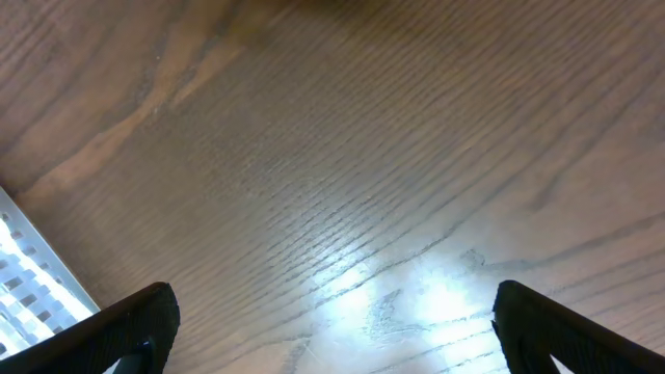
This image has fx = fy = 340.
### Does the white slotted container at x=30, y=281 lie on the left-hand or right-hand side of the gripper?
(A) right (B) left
(B)

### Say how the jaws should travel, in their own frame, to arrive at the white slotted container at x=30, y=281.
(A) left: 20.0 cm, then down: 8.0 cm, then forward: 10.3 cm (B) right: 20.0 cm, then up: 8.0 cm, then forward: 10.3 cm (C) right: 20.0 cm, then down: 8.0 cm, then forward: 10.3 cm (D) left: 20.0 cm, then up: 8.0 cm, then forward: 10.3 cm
(A)

